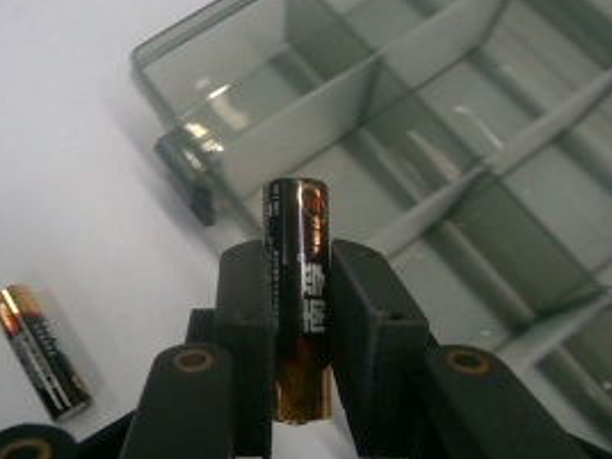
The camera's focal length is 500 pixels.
What's the z-distance of the cylindrical black-and-copper battery seen at <60, 389> from the camera?
A. 305mm
B. 160mm
Answer: B.
What width must the gripper clear to close on the cylindrical black-and-copper battery seen at <60, 389>? (Unit: millimetres)
Answer: 12mm
How much length does the cylindrical black-and-copper battery seen at <60, 389> have?
A. 50mm
B. 81mm
C. 132mm
Answer: A.
